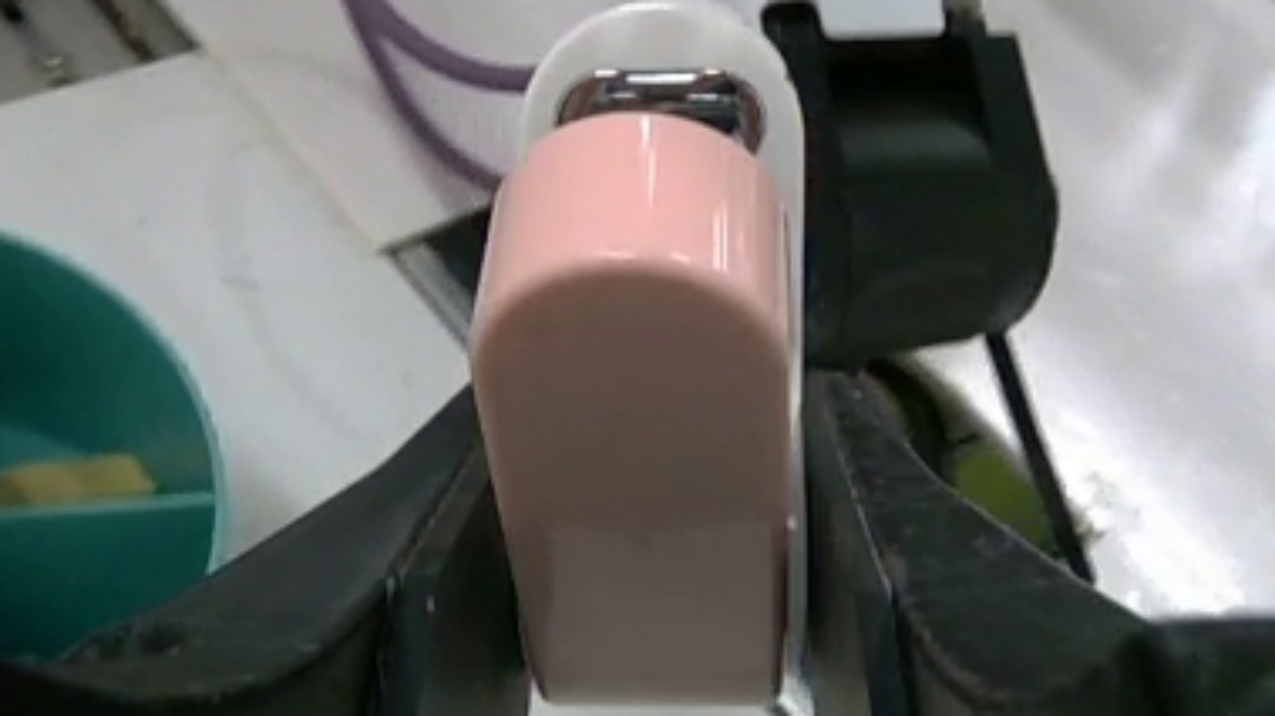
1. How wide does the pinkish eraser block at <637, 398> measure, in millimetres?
22 millimetres
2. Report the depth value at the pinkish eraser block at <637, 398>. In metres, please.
0.091 metres
